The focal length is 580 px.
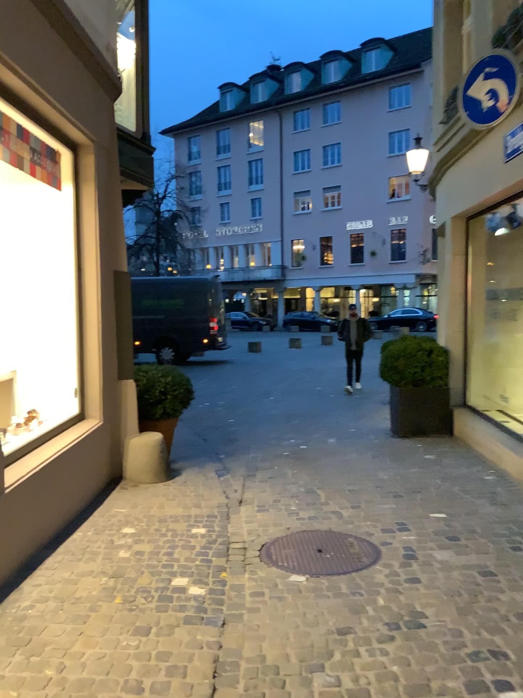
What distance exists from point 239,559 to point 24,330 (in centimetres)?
262

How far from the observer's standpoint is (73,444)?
4141 millimetres

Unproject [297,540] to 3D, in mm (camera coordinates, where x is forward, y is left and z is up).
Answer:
(3711, -234, -1269)

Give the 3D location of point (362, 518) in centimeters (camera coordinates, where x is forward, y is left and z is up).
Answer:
(407, -72, -124)

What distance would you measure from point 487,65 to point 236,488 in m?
3.79

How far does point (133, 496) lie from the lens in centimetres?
464

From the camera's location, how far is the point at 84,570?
3.23 metres

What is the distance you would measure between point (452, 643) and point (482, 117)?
11.8 ft

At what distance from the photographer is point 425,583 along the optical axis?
118 inches

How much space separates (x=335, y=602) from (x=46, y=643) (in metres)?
1.33

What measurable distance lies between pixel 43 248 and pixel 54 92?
4.84 ft

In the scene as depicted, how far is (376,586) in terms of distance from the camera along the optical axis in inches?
118

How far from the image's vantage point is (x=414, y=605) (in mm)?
2773

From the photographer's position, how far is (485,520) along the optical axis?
388 cm

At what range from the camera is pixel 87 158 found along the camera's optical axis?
4.82 metres

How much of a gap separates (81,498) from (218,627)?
202cm

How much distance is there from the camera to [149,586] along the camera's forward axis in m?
3.05

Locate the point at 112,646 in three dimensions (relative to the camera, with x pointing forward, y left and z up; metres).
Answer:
(2.49, 0.64, -1.31)
